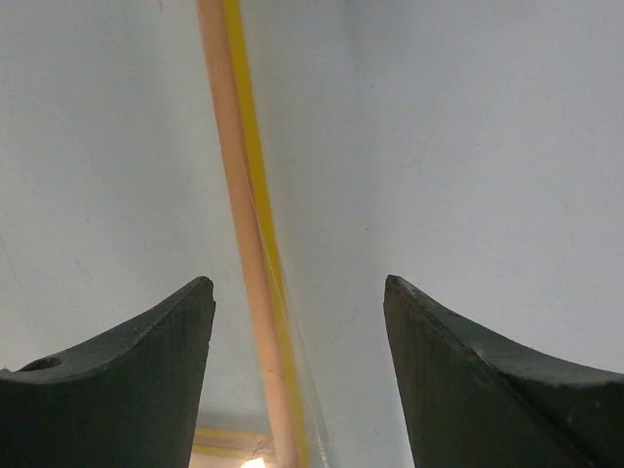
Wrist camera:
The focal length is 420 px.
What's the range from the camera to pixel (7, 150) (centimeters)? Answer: 29 cm
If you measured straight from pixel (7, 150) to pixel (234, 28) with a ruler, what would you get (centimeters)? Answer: 19 cm
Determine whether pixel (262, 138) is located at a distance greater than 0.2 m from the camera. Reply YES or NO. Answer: YES
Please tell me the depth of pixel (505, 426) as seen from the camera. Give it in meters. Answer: 0.06 m
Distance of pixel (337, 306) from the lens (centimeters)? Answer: 25 cm
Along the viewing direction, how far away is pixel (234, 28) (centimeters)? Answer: 22 cm
